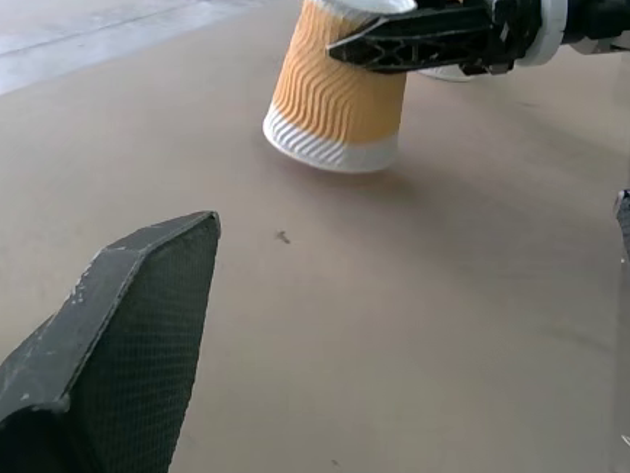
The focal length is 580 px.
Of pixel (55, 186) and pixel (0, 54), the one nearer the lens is pixel (55, 186).
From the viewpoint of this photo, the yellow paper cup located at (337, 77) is 27.5 centimeters away.
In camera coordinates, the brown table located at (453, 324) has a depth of 24.6 centimeters.
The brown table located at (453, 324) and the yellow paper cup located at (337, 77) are 12.9 centimeters apart.
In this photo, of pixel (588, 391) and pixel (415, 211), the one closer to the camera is pixel (588, 391).
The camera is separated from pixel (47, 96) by 31.8 centimeters.
